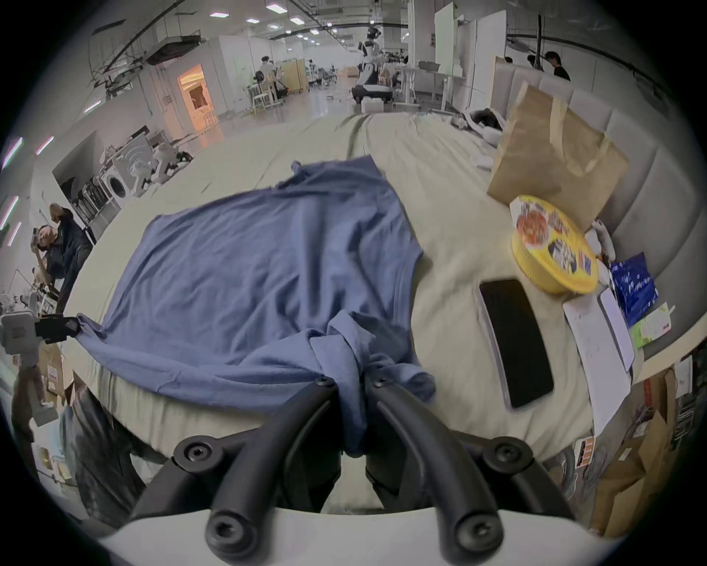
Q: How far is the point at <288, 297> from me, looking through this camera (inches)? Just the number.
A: 9.9
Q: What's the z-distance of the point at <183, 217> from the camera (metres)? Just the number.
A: 0.377
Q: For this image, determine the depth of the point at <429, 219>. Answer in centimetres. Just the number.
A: 31.5
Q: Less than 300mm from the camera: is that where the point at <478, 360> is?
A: Yep.
